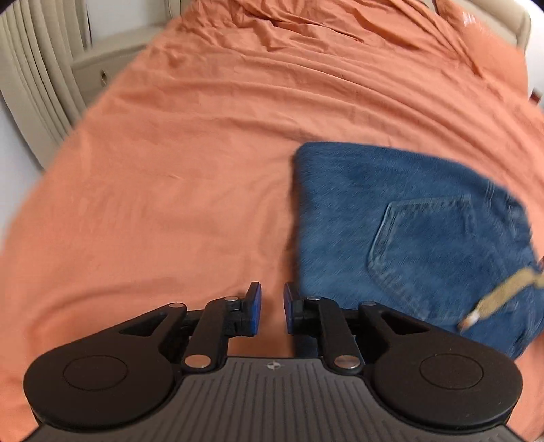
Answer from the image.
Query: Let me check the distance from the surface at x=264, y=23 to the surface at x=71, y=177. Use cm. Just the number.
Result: 54.0
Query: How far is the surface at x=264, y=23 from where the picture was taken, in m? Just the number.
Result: 0.464
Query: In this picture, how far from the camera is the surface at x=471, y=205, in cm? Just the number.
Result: 20.7
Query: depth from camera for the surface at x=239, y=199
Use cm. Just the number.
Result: 21.2
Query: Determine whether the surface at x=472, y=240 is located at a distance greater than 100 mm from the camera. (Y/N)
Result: Y.
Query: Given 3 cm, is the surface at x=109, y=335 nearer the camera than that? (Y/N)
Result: N.
